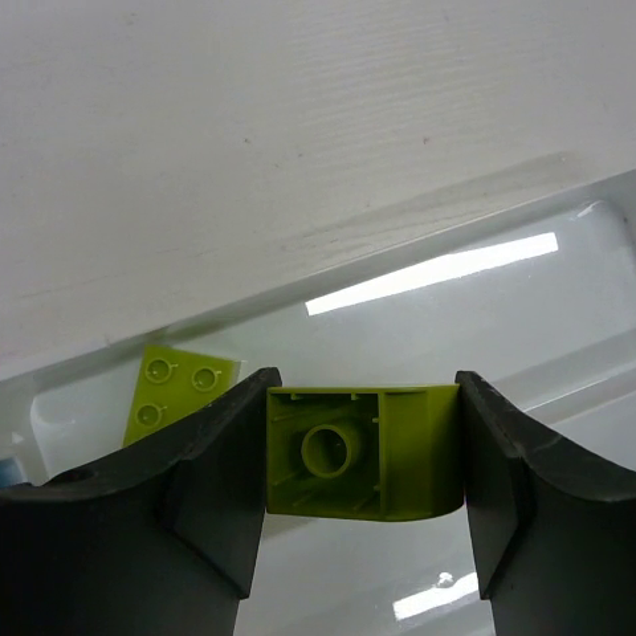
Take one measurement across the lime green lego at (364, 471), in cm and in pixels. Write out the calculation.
True span ≈ 3.1 cm
Opposite edges: (363, 388), (365, 518)
Span in pixels = √((365 − 363)² + (518 − 388)²) = 130 px
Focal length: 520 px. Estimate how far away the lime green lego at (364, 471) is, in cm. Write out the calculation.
Depth = focal length × true span / span in pixels = 520 × 3.1 / 130 = 12.4 cm
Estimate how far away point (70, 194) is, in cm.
20.4
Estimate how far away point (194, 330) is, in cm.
19.7
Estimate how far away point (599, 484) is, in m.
0.07
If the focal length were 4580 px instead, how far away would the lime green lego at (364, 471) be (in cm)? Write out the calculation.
Depth = focal length × true span / span in pixels = 4580 × 3.1 / 130 = 109.2 cm
